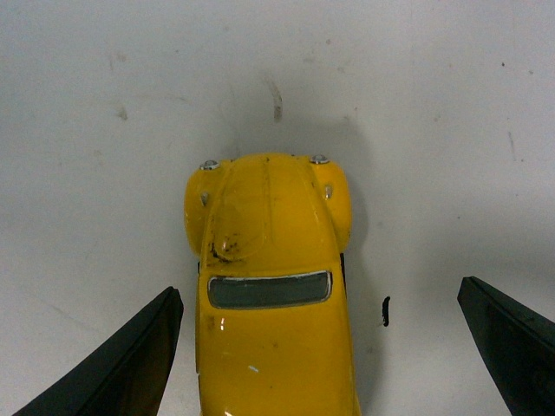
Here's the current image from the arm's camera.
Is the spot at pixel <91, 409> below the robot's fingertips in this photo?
Yes.
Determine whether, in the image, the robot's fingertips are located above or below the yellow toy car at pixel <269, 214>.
Below.
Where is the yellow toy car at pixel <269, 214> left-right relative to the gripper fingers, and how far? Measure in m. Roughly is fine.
0.01m to the left.
